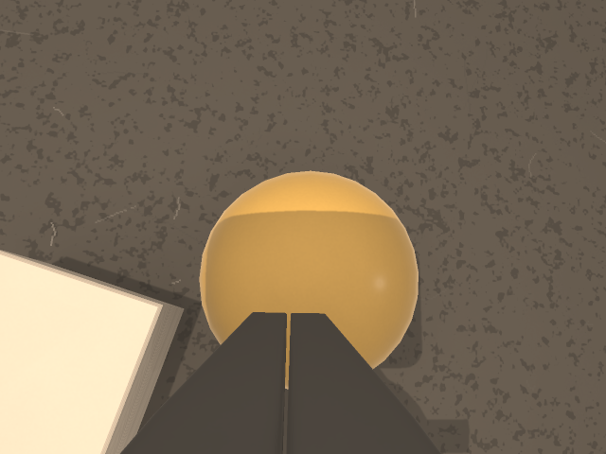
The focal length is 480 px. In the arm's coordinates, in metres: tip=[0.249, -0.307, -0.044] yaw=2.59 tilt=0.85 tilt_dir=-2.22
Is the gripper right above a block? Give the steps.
Block: at (75, 358)
Spot straight below the gripper: (283, 323)
Gap right in the picture ≈ -0.053 m
Gap up in the picture ≈ -0.010 m
Picture right, in the arm's axes = (cos(yaw), sin(yaw)) = (cos(2.59), sin(2.59)) = (-0.852, 0.524)
Picture up, in the arm's axes = (-sin(yaw), cos(yaw)) = (-0.524, -0.852)
Move = gap right × picture right + gap up × picture up = -0.053 × (-0.852, 0.524) + (-0.010) × (-0.524, -0.852) = (0.050, -0.019) m
Target = tip + move = (0.249, -0.307) + (0.050, -0.019) = (0.299, -0.326) m
Length of the move = √(0.050² + (-0.019)²) = 0.053 m
Lined up (within 0.02 m)? 0.053 ≥ 0.02, so no
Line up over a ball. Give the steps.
Ball: at (312, 261)
Spot straight below the gripper: (283, 323)
Gap right in the picture ≈ 0.006 m
Gap up in the picture ≈ 0.014 m
Picture right, in the arm's axes = (cos(yaw), sin(yaw)) = (cos(2.59), sin(2.59)) = (-0.852, 0.524)
Picture up, in the arm's axes = (-sin(yaw), cos(yaw)) = (-0.524, -0.852)
Move = gap right × picture right + gap up × picture up = 0.006 × (-0.852, 0.524) + 0.014 × (-0.524, -0.852) = (-0.012, -0.009) m
Target = tip + move = (0.249, -0.307) + (-0.012, -0.009) = (0.237, -0.316) m
Length of the move = √((-0.012)² + (-0.009)²) = 0.015 m
Lined up to begin with (within 0.02 m)? 0.015 < 0.02, so yes
